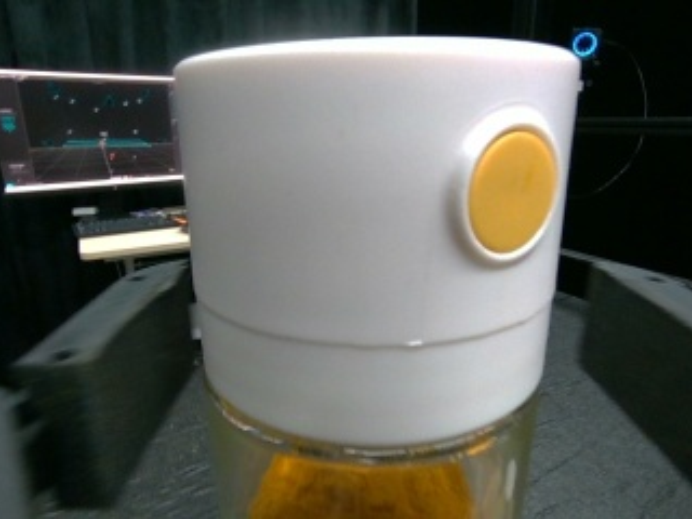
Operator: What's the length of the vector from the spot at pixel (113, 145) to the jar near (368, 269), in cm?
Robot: Somewhere around 161.1 cm.
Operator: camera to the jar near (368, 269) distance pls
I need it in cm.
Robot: It's roughly 5.8 cm from the lens.
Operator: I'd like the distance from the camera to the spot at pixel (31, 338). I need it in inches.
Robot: 64.0 in from the camera.
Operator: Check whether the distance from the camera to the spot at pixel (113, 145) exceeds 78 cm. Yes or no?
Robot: Yes
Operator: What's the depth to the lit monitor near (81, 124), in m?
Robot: That's 1.388 m.
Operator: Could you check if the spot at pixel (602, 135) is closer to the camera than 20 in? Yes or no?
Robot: No
